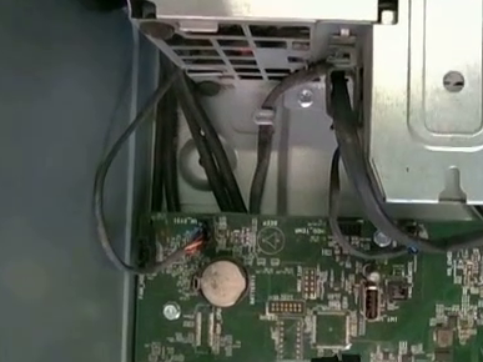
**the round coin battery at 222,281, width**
Close to 2.0cm.

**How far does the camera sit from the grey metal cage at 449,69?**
14.5cm, roughly.

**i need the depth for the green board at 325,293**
It's roughly 22.4cm from the lens.

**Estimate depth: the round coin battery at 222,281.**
Roughly 21.8cm.

